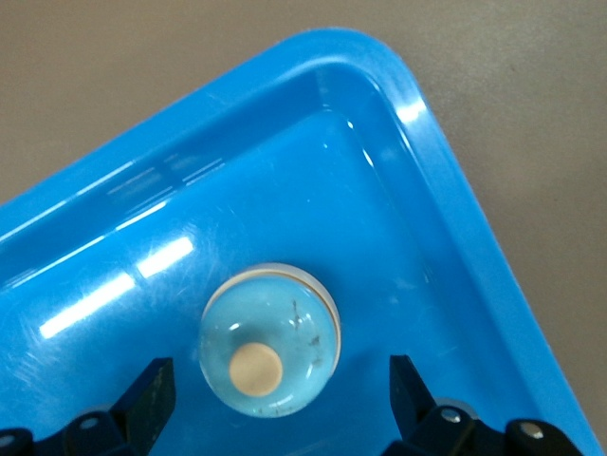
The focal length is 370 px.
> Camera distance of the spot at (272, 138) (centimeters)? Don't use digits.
Seventeen centimetres
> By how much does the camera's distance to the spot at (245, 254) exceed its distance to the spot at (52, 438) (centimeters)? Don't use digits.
Seven centimetres
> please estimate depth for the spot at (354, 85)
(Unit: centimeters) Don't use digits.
Fourteen centimetres
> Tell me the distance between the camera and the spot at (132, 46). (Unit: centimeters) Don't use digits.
Seventeen centimetres
